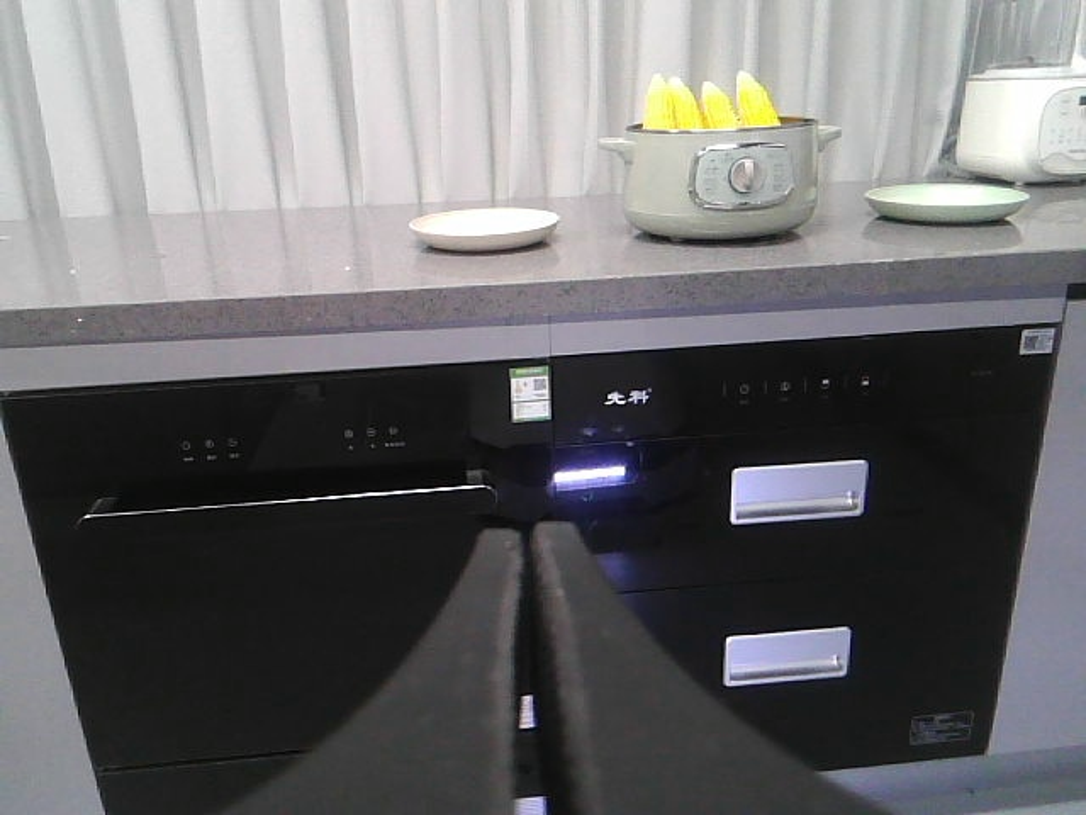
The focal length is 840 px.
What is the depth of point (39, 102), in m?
1.408
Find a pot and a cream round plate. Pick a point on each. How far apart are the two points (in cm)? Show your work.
Pot: pixel (703, 185), depth ≈ 98.6 cm
Cream round plate: pixel (922, 207), depth ≈ 107.7 cm
Offset in the image plane ≈ 29.6 cm
Depth offset = 107.7 - 98.6 = 9.1 cm
Straight-line distance = √(offset in the image plane² + depth offset²) = √(29.6² + 9.1²) = 31.0 cm
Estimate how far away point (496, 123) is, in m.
1.475
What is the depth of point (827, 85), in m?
1.473
